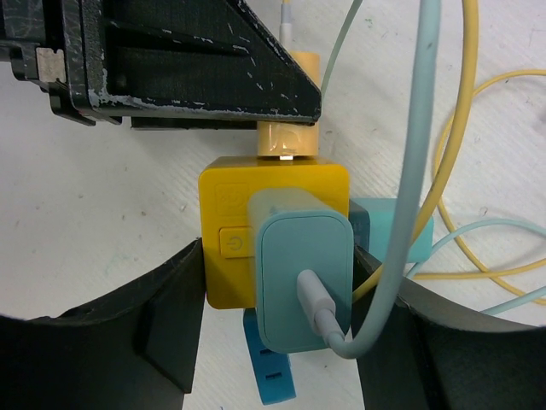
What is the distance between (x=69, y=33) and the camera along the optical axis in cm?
8.9

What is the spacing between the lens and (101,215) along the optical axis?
0.233 metres

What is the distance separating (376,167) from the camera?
20.2cm

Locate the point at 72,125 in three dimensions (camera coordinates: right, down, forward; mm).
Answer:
(-146, -59, 234)

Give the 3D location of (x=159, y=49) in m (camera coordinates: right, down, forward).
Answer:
(-0.039, -0.052, 0.108)

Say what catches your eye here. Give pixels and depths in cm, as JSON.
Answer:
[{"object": "blue block", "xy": [271, 376], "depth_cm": 15.0}, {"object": "teal plug", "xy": [302, 286], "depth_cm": 10.0}]

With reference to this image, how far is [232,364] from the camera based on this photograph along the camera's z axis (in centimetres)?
22.1

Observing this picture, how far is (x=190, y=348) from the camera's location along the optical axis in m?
0.117

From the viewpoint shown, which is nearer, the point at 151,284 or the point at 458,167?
the point at 151,284

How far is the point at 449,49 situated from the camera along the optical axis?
19.3 cm

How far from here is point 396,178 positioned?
20.0 cm

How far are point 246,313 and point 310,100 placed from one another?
0.092m

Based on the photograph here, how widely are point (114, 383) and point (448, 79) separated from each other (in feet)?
0.700

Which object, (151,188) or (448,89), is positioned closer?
(448,89)

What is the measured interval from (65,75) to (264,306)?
89 mm

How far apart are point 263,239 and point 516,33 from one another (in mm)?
196

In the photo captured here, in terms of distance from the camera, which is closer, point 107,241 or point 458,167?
point 458,167

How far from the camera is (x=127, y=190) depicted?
229 mm
